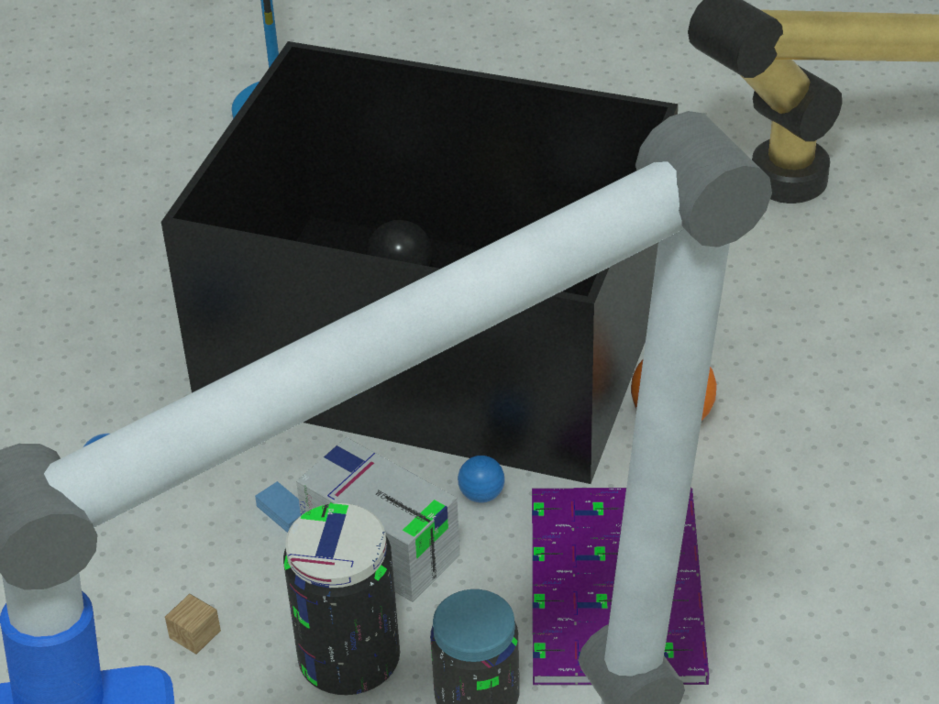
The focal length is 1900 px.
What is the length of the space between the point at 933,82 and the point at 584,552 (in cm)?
84.1

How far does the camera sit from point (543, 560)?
1.66 meters

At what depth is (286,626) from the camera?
1634mm

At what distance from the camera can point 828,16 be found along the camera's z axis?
188.1cm

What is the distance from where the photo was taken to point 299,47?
6.219ft

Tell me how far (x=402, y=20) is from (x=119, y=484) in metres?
1.41

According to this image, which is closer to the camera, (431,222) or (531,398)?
(531,398)

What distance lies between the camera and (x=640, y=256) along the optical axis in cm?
176.7

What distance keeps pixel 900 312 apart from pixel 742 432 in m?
0.24

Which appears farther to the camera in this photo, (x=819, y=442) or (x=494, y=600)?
(x=819, y=442)

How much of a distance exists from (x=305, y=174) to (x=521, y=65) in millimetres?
370

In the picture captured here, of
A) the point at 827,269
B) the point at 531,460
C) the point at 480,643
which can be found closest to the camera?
the point at 480,643

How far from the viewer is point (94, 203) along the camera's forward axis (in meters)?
2.08

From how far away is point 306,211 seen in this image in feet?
6.65

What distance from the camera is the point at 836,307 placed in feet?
6.28

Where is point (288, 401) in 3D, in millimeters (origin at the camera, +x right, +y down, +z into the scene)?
(-97, 27, 1020)

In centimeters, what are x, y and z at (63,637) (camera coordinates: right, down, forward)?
(-22.3, 15.7, 104.7)

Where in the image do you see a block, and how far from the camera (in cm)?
[193, 623], 159.9 cm

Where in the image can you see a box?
[398,506]
